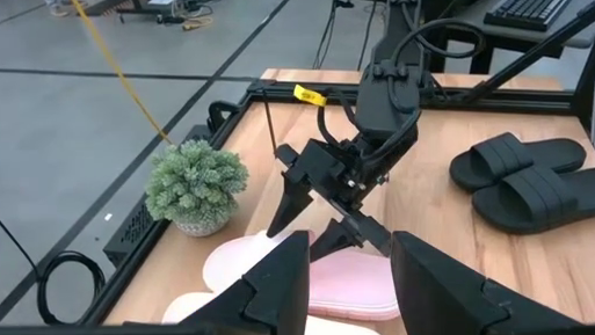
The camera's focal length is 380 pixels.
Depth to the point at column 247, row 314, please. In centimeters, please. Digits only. 6.0
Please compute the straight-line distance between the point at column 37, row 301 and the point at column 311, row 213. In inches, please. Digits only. 48.5
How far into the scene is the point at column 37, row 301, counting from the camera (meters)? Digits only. 1.304
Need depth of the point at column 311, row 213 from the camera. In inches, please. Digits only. 22.3
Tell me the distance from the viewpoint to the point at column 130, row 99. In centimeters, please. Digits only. 299.8
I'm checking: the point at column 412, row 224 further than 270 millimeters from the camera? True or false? true
